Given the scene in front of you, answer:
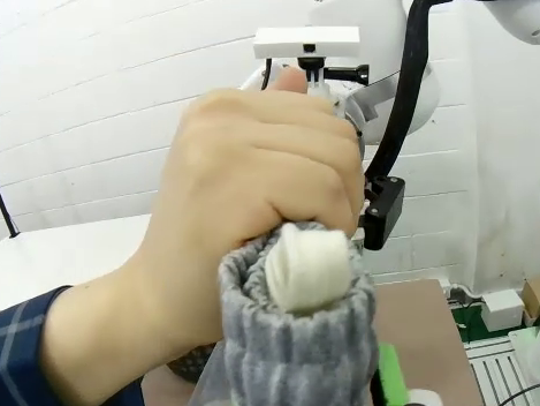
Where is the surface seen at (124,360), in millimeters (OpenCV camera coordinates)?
(-69, 73, 178)

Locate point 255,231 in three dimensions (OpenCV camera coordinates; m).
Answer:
(-0.006, 0.010, 0.153)

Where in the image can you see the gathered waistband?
(301,382)

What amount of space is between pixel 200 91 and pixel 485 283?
1567 mm

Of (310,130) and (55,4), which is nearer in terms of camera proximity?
(310,130)

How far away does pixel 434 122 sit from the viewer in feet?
5.104

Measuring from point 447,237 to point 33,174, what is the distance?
200.6 centimetres

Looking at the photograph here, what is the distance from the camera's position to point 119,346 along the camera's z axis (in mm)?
176

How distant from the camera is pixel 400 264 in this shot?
1827 millimetres

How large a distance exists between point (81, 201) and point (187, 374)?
1479 millimetres

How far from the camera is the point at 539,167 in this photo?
1.539 m

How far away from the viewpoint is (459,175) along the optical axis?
162.5cm

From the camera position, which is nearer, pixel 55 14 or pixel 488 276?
pixel 55 14

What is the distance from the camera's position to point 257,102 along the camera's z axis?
17.8 cm

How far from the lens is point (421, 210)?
171.3 centimetres

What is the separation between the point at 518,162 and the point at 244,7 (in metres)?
1.294

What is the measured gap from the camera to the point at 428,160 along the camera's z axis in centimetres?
162.4

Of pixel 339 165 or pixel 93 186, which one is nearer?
pixel 339 165
